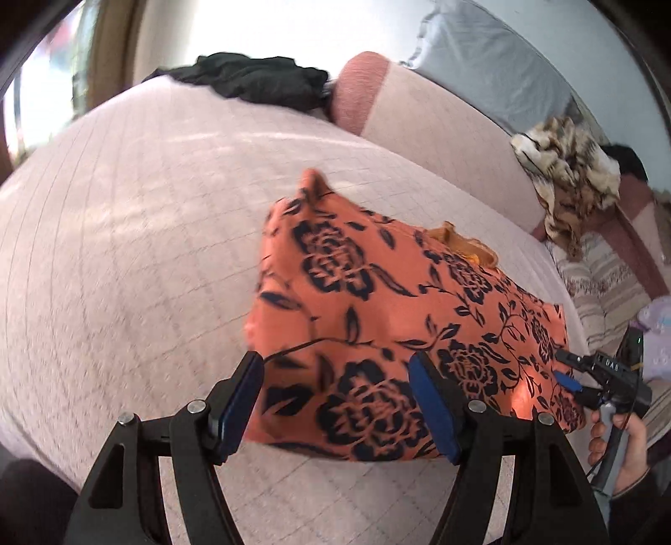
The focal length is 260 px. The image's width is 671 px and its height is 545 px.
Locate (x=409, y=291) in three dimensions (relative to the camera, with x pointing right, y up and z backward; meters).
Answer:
(0.066, -0.003, -0.216)

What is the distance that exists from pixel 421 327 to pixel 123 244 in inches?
10.07

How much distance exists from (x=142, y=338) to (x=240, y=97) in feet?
1.577

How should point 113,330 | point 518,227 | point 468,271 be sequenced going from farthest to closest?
point 518,227 > point 468,271 > point 113,330

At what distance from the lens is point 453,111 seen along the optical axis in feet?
1.508

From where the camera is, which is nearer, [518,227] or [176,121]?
[176,121]

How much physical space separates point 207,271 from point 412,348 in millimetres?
166

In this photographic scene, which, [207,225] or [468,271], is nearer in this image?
[207,225]

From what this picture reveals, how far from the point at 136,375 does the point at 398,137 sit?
61.1 centimetres

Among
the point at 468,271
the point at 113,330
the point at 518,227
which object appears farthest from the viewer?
the point at 518,227

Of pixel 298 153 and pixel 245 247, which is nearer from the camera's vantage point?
pixel 245 247

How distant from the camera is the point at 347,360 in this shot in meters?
0.158

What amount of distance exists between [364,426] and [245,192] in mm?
238

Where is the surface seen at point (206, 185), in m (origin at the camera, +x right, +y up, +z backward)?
(-0.132, 0.106, -0.230)

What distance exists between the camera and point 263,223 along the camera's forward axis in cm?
22.9

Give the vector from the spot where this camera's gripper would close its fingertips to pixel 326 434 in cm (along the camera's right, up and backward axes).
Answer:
(-0.4, -4.9, -0.1)

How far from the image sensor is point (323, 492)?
121mm

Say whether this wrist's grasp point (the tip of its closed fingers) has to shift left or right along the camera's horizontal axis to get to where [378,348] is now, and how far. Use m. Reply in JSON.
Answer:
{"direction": "right", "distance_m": 0.032}

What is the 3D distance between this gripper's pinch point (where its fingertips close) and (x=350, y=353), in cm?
3.4

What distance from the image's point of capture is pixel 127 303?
0.137 metres

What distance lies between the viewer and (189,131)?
0.280m

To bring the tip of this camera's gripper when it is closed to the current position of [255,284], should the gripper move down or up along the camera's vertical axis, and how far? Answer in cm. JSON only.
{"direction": "up", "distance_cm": 3.7}

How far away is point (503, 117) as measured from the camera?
1.626 ft

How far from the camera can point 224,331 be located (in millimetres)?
160

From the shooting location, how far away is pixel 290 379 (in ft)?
0.432

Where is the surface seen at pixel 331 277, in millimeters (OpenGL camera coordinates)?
(-1, 8, -188)

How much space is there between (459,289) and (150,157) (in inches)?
15.25
